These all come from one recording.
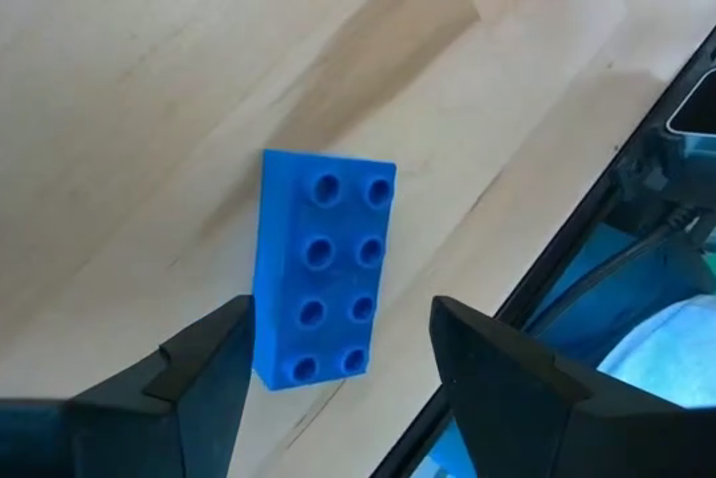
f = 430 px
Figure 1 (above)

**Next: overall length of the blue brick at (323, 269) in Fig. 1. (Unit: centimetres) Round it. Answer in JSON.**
{"value_cm": 6}

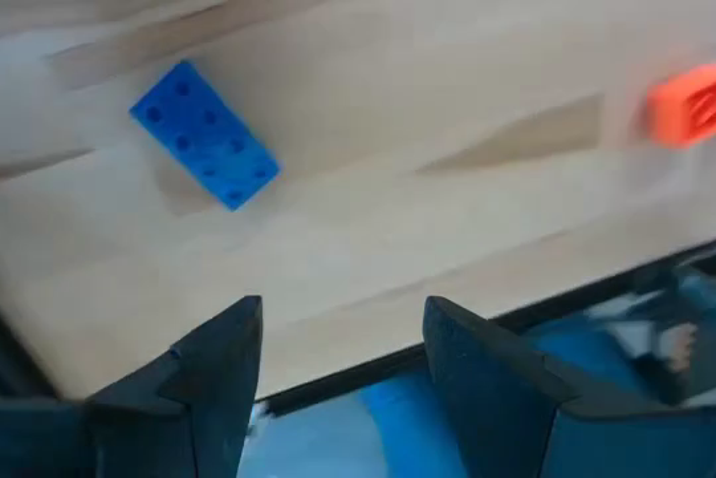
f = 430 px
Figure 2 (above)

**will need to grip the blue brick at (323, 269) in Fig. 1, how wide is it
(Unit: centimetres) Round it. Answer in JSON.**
{"value_cm": 3}

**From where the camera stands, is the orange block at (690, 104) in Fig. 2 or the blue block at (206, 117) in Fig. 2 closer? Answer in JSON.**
{"value": "blue block"}

